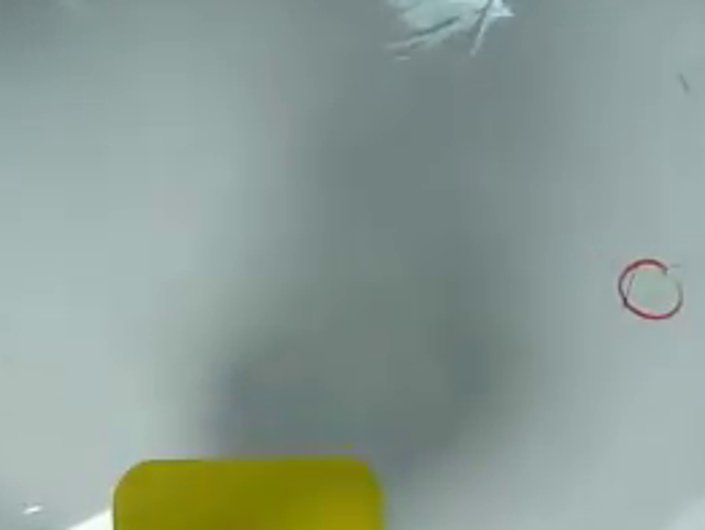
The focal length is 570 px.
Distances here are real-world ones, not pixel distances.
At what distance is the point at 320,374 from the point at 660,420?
5.71 inches

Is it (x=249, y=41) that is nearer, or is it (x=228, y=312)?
(x=228, y=312)

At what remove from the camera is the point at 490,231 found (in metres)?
0.204

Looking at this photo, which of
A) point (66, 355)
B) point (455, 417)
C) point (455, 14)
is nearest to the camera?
point (66, 355)

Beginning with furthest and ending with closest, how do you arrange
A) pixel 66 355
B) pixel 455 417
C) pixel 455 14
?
pixel 455 14 > pixel 455 417 > pixel 66 355

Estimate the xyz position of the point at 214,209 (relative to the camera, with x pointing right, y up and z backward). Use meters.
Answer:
(-0.044, 0.019, -0.184)

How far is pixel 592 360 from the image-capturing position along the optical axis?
0.204 m

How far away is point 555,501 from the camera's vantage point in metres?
0.190

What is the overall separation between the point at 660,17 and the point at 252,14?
0.214 m

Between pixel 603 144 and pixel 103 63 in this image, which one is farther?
pixel 603 144

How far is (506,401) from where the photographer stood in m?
0.193

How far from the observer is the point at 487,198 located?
8.13 inches

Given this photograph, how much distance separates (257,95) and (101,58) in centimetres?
6.0

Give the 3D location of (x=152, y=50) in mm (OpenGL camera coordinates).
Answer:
(-68, 83, -193)

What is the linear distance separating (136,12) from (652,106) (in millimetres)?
224

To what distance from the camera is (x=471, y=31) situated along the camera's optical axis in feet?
0.730

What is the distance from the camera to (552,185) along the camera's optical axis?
21.5cm

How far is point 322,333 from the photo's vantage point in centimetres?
18.3

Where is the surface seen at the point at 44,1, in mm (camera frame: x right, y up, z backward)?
(-113, 115, -190)

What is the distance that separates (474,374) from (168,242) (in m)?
0.111

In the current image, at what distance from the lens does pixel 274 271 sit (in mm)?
184

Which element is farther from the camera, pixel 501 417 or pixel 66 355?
pixel 501 417

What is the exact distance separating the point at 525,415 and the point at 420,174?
0.092 meters
